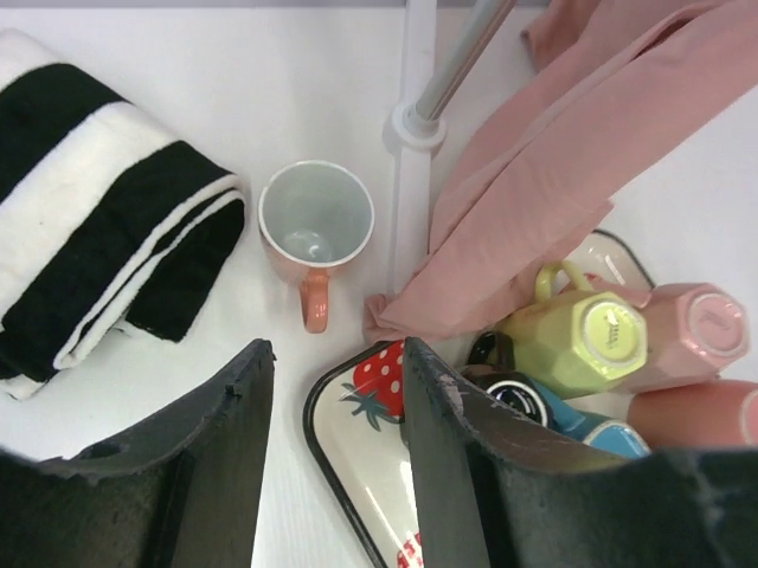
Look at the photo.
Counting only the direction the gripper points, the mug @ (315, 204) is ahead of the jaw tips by 226 mm.
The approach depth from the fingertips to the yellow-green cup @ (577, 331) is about 114 mm.
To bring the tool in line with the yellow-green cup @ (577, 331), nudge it right.
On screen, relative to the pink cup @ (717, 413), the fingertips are higher.
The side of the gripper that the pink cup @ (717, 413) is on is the right.
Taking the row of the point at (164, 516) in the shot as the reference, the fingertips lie above it.
